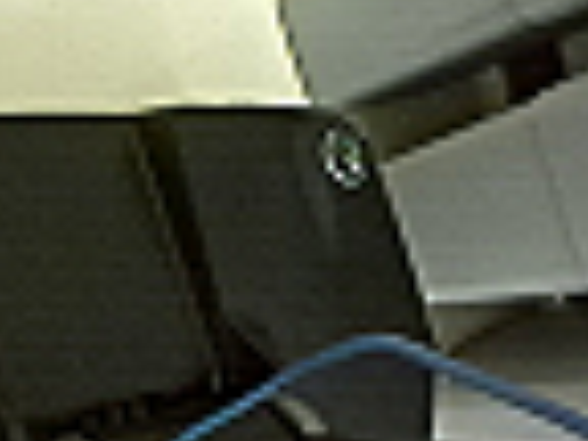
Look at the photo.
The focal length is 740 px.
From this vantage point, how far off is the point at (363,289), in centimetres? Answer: 68.2 centimetres
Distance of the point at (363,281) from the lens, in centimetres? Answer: 68.7 centimetres
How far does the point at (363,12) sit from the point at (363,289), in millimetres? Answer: 483 millimetres
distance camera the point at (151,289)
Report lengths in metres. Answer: 0.571 metres
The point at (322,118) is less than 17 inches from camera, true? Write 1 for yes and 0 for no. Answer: 0
